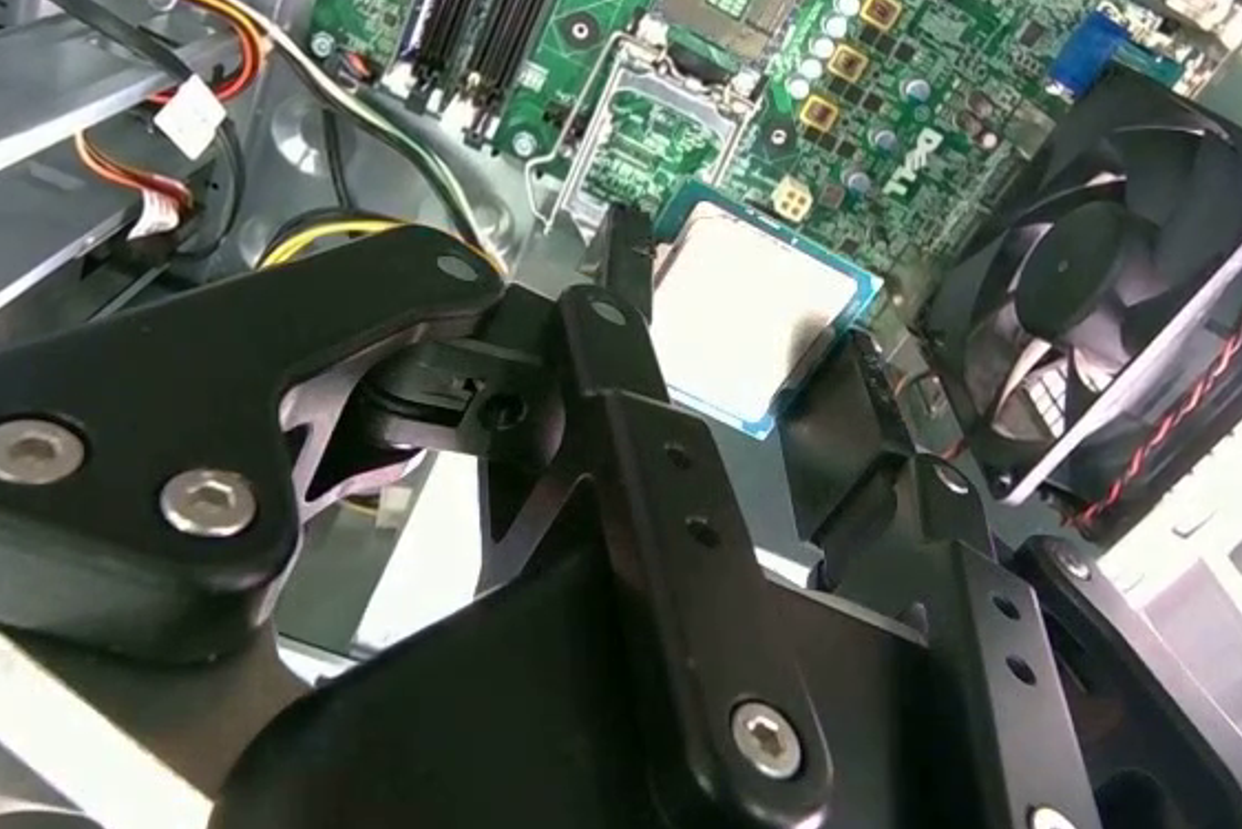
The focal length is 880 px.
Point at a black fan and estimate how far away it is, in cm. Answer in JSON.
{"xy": [1145, 191], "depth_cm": 20.8}
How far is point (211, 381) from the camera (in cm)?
7.5
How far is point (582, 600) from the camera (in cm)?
7.6
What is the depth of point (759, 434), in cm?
15.9
